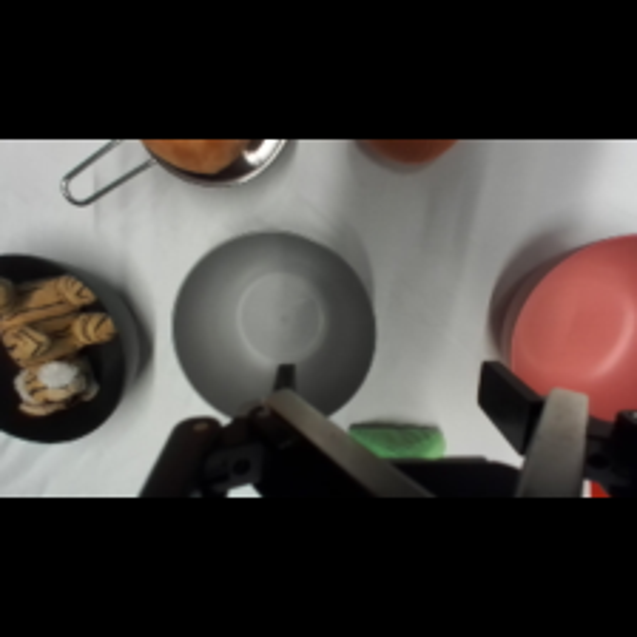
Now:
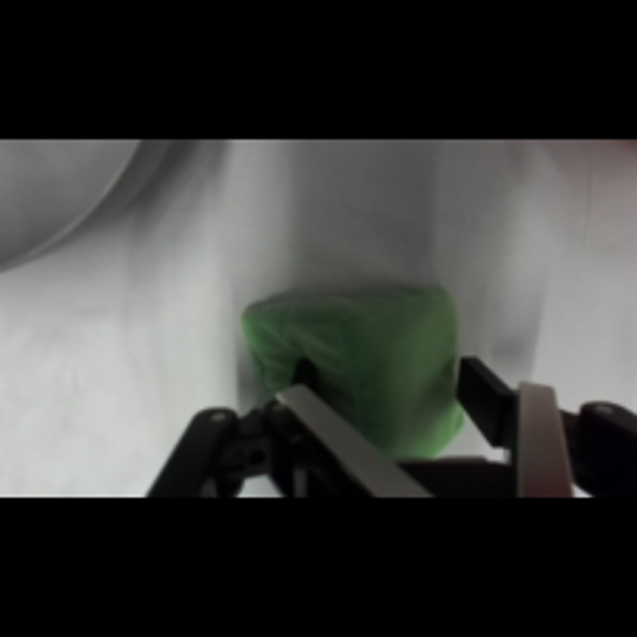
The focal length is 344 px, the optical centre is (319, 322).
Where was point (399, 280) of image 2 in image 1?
[420, 420]
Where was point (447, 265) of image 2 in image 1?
[442, 417]
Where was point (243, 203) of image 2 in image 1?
hidden
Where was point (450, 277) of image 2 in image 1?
[443, 421]
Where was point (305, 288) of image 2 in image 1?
[378, 417]
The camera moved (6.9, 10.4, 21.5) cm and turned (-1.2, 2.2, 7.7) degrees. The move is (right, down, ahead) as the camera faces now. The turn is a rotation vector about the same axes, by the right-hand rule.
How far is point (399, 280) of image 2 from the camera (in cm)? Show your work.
Match in image 1: (420, 420)
Lens distortion: small
Without the rotation = (420, 420) rotated by (1.2, -2.2, -7.7) degrees = (417, 398)
Parallax in y = 398 - 280 = 118 px
Pixels from centre = 398 - 322 = 76 px
Depth = (focal length * move down - pixels from centre * move ahead) / parallax = (344 * 10.4 - 76 * 21.5) / 118 = (3577.6 - 1634) / 118 = 1943.6 / 118 = 16.5 cm
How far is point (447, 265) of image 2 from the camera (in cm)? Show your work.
Match in image 1: (442, 417)
Lens distortion: small
Without the rotation = (442, 417) rotated by (1.2, -2.2, -7.7) degrees = (438, 392)
Parallax in y = 392 - 265 = 127 px
Pixels from centre = 392 - 322 = 70 px
Depth = (focal length * move down - pixels from centre * move ahead) / parallax = (344 * 10.4 - 70 * 21.5) / 127 = (3577.6 - 1505) / 127 = 2072.6 / 127 = 16.3 cm
